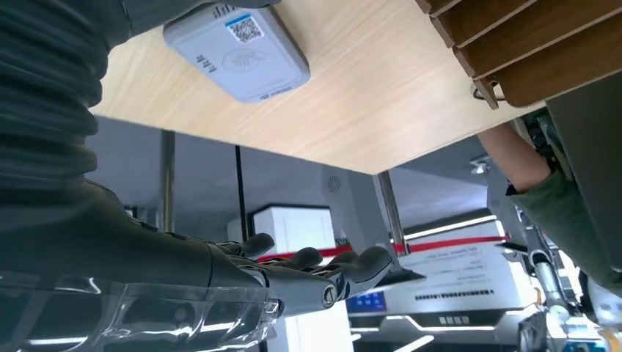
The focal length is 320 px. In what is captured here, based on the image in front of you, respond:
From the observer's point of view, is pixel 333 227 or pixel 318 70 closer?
pixel 318 70

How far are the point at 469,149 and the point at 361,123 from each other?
2.929 m

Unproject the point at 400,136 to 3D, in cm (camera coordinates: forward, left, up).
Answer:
(55.2, -15.6, 7.8)

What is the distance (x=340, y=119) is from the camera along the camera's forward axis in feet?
1.518

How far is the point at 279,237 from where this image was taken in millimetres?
3684

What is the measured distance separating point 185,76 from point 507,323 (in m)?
7.466

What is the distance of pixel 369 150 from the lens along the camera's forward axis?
1.952 ft

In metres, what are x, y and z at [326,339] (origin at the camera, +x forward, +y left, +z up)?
(3.491, -0.175, -1.768)

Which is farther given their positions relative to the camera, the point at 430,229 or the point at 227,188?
the point at 430,229

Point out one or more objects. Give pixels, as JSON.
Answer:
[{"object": "clear cover", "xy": [147, 308]}]

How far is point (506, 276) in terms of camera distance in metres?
6.193

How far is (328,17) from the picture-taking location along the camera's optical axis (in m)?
0.284

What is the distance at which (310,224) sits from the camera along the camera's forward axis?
4.058 m

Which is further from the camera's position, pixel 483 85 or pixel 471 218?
pixel 471 218

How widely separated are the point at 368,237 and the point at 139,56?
131.5 centimetres

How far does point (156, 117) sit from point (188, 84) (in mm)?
81

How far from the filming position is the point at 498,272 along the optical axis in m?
6.302

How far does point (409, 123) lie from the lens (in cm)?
51.2
